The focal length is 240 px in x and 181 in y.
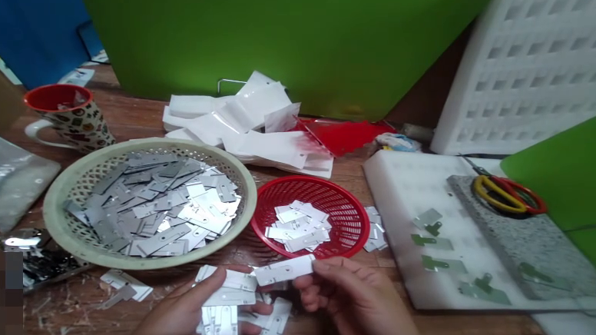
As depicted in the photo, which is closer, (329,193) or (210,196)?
(210,196)

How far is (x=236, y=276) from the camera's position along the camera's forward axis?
0.246 m

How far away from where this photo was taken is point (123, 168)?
1.008 ft

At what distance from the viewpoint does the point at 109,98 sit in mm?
491

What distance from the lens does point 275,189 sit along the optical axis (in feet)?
1.221

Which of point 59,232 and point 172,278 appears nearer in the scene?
point 59,232

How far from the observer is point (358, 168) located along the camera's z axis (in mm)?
535

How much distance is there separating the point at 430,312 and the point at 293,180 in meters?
0.313

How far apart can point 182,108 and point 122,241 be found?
34.3 cm

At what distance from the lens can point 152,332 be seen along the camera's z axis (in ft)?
0.539

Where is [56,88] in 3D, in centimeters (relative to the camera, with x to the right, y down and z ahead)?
(-34.1, -15.0, 31.8)

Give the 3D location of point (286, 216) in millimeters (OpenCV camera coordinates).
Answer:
(-19, 105, 380)

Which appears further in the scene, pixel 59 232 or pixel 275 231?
pixel 275 231

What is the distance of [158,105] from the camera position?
51.4 centimetres

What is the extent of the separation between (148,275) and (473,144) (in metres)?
0.668

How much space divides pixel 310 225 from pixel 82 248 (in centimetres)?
29.1

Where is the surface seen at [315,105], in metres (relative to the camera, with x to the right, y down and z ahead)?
(0.037, -0.183, 0.596)

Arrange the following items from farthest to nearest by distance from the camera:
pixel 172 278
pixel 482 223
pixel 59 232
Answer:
pixel 482 223 → pixel 172 278 → pixel 59 232

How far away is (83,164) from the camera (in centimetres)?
26.7

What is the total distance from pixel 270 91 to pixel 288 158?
0.645 feet

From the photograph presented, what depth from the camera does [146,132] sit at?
452 mm

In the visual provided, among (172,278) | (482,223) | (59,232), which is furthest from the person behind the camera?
(482,223)

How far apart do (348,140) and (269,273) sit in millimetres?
442
